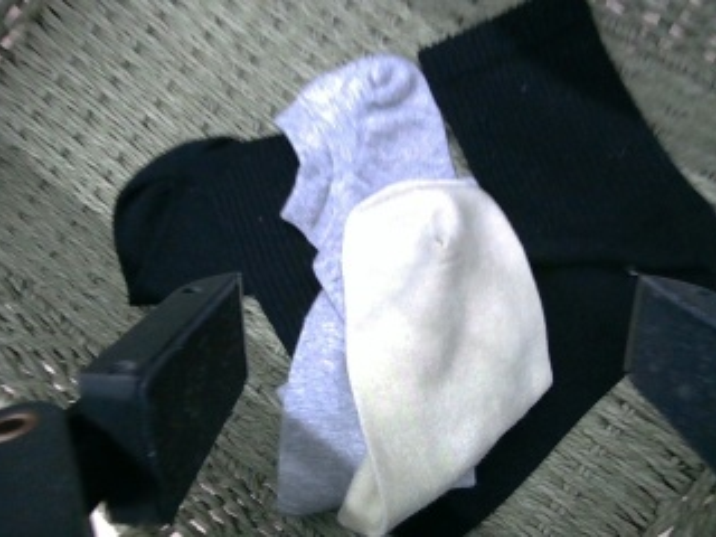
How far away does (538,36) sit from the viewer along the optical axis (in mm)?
199

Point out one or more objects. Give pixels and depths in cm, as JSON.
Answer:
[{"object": "cream sock", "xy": [441, 336], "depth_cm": 16.4}, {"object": "grey sock", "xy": [363, 135], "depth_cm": 20.0}]

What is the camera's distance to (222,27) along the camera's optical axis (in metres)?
0.242

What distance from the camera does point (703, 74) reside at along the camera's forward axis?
18.8cm

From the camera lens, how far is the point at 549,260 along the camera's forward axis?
185mm

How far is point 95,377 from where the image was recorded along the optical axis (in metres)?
0.065

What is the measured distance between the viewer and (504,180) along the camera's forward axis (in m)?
0.197

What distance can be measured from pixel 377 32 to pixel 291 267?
0.116 metres

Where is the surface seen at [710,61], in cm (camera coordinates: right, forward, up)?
(14.0, 18.2, 8.3)

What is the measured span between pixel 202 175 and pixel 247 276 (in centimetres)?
5.0

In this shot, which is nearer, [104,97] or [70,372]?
[70,372]

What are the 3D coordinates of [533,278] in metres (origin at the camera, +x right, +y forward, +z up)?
(0.071, 0.191, -0.004)

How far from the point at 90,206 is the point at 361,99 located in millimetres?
144

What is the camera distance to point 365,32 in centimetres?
22.5

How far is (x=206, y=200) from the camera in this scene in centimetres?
21.9

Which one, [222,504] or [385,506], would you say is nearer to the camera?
[385,506]

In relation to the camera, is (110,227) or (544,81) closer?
(544,81)

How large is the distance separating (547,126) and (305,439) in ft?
0.520
